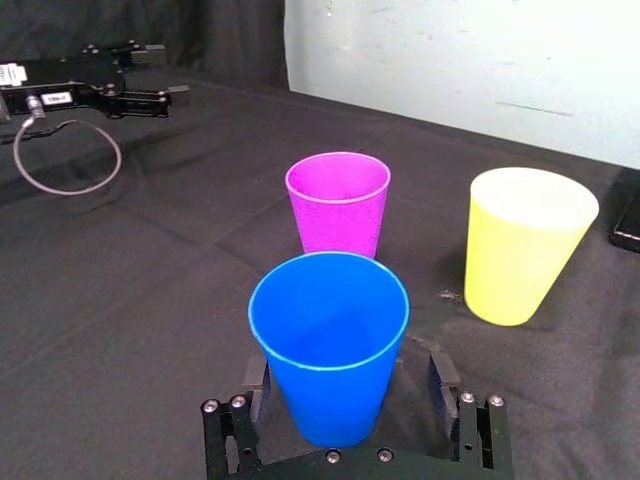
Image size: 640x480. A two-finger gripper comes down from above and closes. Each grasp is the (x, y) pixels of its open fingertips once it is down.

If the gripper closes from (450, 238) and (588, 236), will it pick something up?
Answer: Yes

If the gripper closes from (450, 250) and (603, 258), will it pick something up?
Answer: Yes

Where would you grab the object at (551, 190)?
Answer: [[446, 218], [601, 259]]

